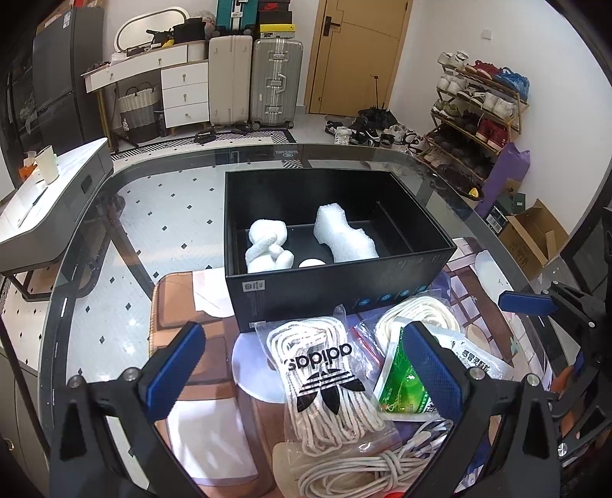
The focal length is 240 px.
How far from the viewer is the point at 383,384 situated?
150 mm

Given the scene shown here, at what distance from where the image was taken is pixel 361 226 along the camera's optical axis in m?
0.28

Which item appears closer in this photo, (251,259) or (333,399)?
(333,399)

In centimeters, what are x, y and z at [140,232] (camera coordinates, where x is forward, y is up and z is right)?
(77.9, 8.9, -66.6)

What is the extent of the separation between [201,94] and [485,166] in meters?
1.98

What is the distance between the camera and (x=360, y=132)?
158.0 centimetres

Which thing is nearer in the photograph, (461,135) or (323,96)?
(461,135)

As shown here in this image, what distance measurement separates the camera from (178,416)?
4.71 inches

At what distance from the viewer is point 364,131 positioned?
1.58 m

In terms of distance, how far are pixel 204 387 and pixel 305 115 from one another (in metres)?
2.25

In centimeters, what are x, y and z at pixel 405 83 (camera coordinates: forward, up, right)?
(171.1, 169.5, 99.9)

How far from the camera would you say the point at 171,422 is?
0.12m

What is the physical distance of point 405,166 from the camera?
19.72 inches

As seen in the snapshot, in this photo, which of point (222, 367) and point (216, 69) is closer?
point (222, 367)

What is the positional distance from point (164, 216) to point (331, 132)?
1332mm

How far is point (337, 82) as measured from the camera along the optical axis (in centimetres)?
178.5

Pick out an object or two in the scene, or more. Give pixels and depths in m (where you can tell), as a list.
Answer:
- wooden door (358,58): 1.597 m
- glass table (153,215)
- shoe rack (478,111)
- white dressing table (143,64)

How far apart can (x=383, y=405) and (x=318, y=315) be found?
8.9cm
